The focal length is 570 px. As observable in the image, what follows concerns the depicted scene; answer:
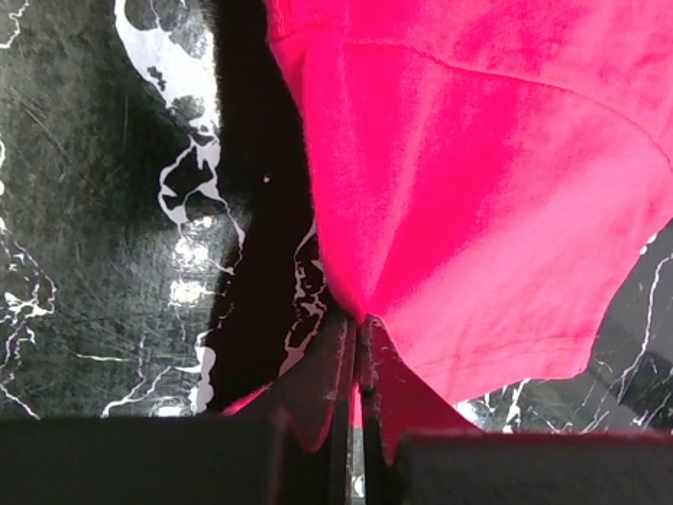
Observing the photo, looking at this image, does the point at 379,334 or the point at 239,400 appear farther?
the point at 239,400

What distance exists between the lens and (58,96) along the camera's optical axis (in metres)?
0.15

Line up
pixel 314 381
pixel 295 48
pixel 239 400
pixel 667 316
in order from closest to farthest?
pixel 314 381
pixel 295 48
pixel 239 400
pixel 667 316

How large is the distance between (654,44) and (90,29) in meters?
0.20

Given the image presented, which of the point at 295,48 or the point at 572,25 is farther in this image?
the point at 572,25

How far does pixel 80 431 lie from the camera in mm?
34

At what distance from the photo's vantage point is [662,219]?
10.11 inches

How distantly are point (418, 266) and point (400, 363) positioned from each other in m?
0.10

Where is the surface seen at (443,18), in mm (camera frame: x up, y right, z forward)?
(73, 33, 174)

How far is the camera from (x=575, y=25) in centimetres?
19.2

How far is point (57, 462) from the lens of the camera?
0.03 metres

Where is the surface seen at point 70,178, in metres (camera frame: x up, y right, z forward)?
(0.020, -0.073, 0.158)

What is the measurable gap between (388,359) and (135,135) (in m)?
0.10

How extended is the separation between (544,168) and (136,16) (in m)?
0.14

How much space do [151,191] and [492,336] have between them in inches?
6.01

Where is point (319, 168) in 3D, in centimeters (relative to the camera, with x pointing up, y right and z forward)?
(2.3, -0.5, 15.3)

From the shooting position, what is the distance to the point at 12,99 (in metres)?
0.14

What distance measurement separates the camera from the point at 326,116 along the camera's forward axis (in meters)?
0.15

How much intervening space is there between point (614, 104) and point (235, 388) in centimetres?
18.1

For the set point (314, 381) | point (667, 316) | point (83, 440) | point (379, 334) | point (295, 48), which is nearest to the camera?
point (83, 440)

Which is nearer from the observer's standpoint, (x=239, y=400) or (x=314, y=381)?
(x=314, y=381)

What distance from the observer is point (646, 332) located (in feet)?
0.97

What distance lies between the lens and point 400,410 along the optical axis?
0.275 feet
